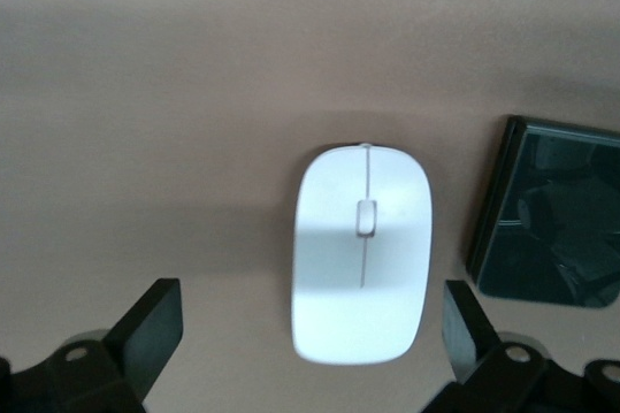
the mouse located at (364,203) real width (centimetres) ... 5.6
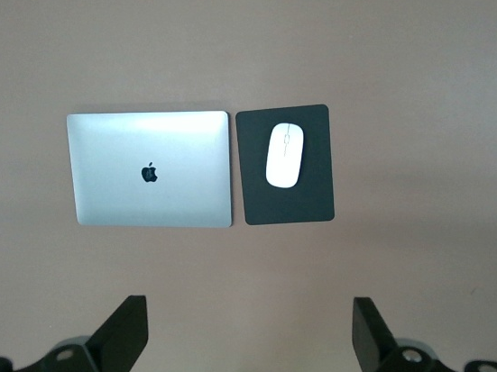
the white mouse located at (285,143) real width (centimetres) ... 5.6
